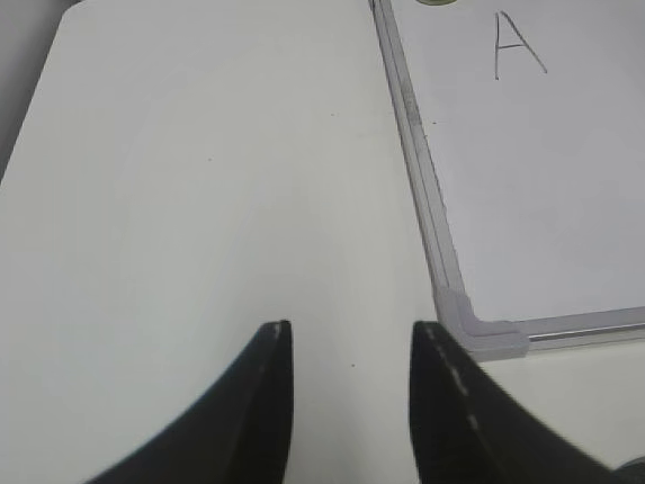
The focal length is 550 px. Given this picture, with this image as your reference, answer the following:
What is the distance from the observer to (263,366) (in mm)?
96

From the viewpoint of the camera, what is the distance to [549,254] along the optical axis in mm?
377

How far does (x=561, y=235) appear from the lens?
0.385 metres

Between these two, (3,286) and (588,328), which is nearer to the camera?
(588,328)

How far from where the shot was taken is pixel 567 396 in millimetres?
330

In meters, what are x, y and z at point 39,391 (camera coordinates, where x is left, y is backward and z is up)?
(0.186, -0.376, -0.098)

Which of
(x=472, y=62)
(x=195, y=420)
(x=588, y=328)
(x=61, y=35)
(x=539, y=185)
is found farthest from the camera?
(x=61, y=35)

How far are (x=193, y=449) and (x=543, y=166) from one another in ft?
1.324

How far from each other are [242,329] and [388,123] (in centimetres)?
22.2

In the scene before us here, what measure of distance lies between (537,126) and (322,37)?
243mm

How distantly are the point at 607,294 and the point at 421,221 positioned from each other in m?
0.131

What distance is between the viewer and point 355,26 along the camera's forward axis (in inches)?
22.47

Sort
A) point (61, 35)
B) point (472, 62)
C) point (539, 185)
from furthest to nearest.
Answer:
1. point (61, 35)
2. point (472, 62)
3. point (539, 185)

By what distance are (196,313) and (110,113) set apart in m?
0.254

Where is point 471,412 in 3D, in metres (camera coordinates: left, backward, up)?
(-0.022, -0.083, -0.025)

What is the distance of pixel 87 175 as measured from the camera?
49.0cm

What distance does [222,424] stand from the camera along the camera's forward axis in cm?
8.0

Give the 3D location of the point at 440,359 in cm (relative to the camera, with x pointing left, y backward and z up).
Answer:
(-2.1, -9.8, -2.1)

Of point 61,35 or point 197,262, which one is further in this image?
point 61,35

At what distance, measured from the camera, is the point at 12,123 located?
1.918 feet

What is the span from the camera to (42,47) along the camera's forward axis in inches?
25.34

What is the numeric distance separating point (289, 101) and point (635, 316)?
333 mm

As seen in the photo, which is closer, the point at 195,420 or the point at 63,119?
the point at 195,420
